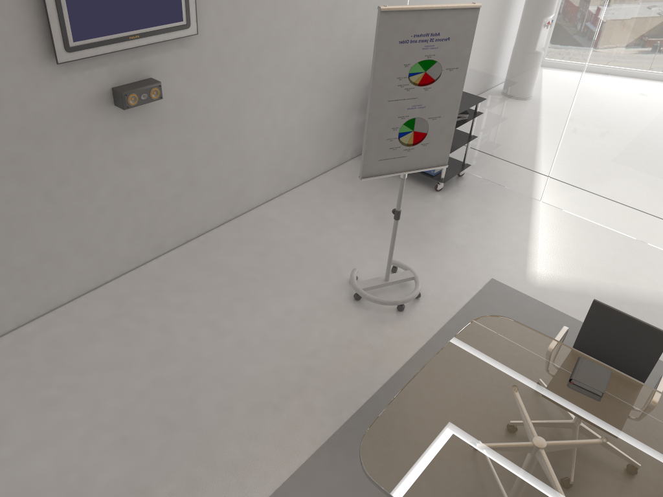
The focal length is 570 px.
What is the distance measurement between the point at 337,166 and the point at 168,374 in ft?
10.3

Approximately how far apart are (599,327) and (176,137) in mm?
3100

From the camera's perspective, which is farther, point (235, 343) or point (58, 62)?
point (235, 343)

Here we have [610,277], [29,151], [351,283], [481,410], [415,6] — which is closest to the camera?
[481,410]

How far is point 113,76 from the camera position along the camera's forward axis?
3619 mm

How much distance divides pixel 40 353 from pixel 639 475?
3.41 metres

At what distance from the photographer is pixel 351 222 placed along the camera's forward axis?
5.19 m

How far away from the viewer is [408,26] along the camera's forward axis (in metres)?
3.22

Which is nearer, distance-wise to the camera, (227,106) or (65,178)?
(65,178)

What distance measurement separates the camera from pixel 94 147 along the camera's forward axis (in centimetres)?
372

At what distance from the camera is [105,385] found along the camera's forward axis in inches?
138

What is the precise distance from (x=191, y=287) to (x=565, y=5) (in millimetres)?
3876

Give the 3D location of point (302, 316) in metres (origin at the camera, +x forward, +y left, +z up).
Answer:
(4.13, 0.21, -0.49)

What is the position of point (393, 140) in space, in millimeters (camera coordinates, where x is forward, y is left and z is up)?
(3636, -396, 683)

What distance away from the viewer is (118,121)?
378 centimetres

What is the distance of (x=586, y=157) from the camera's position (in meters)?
5.28

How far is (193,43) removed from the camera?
13.1 ft

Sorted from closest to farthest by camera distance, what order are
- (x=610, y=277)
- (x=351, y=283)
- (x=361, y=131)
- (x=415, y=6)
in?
(x=415, y=6) → (x=351, y=283) → (x=610, y=277) → (x=361, y=131)

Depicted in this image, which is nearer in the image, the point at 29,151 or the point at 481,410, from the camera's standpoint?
the point at 481,410

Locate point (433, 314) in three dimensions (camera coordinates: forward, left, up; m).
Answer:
(4.25, -0.75, -0.49)

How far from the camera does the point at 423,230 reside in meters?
5.17

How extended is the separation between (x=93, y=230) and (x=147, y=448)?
1606mm

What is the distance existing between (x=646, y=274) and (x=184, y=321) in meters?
3.80
